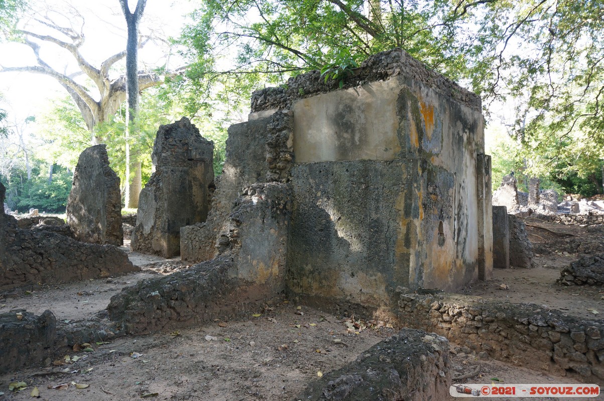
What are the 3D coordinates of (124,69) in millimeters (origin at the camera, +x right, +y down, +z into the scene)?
(-12227, -9045, 25984)

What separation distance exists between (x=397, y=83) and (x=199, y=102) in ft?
32.6

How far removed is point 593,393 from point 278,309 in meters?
3.59

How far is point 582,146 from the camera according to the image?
12.4 m

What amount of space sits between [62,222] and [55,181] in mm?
25741

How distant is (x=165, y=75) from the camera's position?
14.1m

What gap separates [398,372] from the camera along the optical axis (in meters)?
2.60

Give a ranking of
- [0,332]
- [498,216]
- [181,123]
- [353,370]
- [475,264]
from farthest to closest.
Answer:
[181,123]
[498,216]
[475,264]
[0,332]
[353,370]

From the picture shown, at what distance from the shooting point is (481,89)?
952cm

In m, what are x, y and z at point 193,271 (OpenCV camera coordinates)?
(-1.39, 0.91, 4.81)

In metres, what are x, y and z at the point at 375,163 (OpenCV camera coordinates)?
(0.96, -0.49, 4.94)

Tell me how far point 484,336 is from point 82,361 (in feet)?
13.2

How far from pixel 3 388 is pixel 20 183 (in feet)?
143

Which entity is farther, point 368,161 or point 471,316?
point 368,161

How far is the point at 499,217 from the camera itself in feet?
25.9

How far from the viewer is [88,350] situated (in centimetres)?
377

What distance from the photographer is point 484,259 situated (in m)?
6.70

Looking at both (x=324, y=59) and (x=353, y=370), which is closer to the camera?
(x=353, y=370)

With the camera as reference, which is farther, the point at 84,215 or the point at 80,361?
the point at 84,215

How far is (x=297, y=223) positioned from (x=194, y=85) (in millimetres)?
8810

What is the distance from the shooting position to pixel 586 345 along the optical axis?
3389 mm

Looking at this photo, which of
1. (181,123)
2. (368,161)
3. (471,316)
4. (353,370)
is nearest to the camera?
(353,370)

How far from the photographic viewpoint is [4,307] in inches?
218
